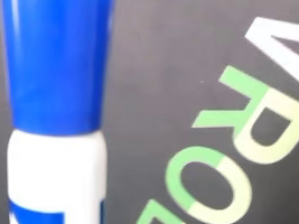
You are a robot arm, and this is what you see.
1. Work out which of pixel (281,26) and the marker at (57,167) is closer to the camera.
the marker at (57,167)
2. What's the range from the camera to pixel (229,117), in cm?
18.2cm
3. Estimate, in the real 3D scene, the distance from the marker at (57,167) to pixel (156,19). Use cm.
12.7cm
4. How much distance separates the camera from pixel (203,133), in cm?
18.9cm
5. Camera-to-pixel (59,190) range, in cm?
7.1cm
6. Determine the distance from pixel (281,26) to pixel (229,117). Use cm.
4.3cm
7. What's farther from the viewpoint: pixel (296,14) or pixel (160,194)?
pixel (160,194)
